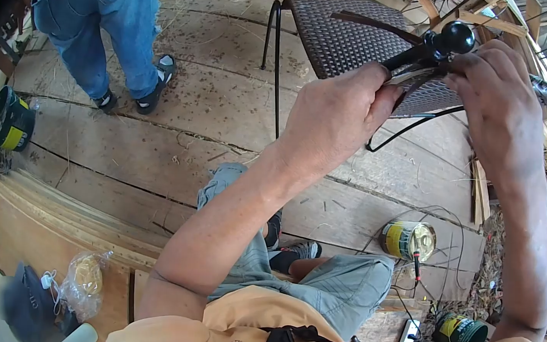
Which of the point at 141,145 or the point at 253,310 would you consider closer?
the point at 253,310

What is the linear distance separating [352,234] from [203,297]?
811 mm

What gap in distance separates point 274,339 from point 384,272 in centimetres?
43.5

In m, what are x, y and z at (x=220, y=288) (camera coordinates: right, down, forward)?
(-0.112, 0.223, 0.416)

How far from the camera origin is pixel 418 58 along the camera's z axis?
5.91 inches

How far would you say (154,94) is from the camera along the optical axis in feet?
2.884

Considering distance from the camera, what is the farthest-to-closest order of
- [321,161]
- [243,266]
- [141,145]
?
[141,145] > [243,266] > [321,161]

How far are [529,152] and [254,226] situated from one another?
0.244m

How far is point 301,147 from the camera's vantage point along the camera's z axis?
0.195 m

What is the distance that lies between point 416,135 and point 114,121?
1.442 m

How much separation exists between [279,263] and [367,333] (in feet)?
1.256

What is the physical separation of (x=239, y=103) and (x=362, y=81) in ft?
2.712

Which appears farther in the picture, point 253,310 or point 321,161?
point 253,310

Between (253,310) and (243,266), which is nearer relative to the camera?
(253,310)

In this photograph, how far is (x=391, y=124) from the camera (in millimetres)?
1057

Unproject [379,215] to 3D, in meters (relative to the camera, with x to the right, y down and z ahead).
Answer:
(0.469, 0.194, 0.972)

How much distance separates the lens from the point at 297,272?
70.9 cm

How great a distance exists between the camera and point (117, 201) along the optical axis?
2.745 feet

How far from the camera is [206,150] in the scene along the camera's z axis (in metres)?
0.898

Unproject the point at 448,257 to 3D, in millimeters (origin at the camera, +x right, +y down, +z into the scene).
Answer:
(984, 476, 1006)

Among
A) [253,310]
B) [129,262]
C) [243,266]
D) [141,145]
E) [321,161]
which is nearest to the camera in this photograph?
[321,161]

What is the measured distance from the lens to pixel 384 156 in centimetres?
100.7

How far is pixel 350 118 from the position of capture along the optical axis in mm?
170
